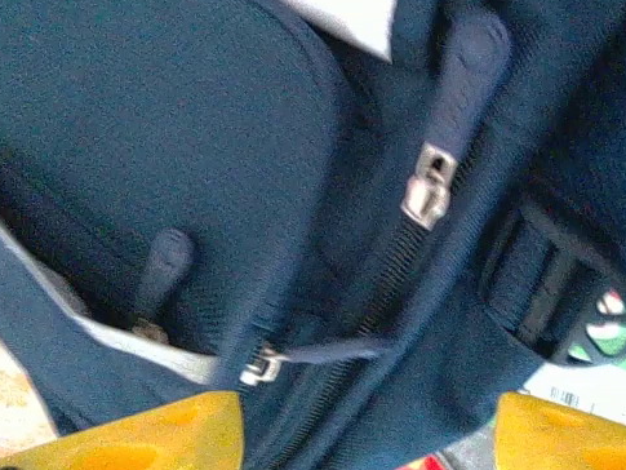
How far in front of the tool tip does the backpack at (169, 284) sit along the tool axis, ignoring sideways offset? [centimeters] 7.2 cm
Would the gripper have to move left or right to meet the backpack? left
